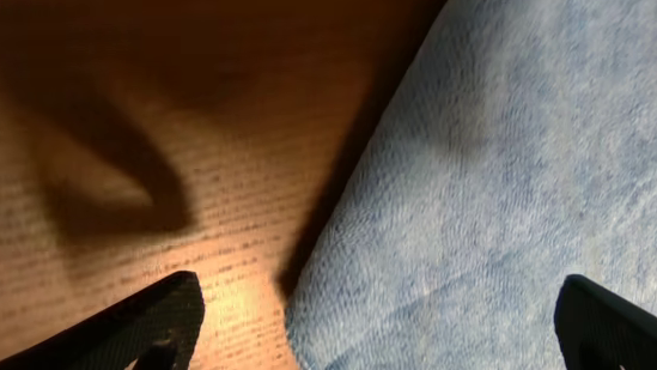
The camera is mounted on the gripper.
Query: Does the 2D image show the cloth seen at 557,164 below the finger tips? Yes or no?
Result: No.
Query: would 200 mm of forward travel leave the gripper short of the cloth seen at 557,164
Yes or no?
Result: No.
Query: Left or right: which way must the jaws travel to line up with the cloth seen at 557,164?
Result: Right.
